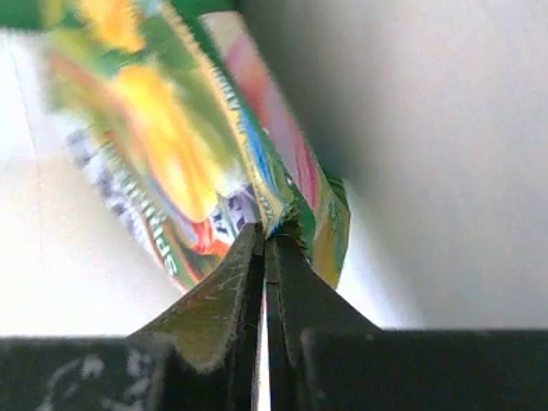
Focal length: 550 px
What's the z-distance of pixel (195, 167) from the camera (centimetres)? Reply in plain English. 15.5 centimeters from the camera.
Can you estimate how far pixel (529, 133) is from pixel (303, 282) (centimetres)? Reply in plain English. 4.6 centimeters or so.
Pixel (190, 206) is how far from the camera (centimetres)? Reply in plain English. 16.4 centimeters, roughly.
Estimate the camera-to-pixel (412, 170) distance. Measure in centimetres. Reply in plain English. 11.8 centimeters or so.
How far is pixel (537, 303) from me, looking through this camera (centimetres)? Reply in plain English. Its depth is about 9.9 centimeters.
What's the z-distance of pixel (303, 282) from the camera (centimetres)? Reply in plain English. Around 10.1 centimeters.
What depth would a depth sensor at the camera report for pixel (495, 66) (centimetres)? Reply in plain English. 8.9 centimeters, roughly.
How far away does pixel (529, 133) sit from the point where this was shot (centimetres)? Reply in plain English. About 8.7 centimeters.
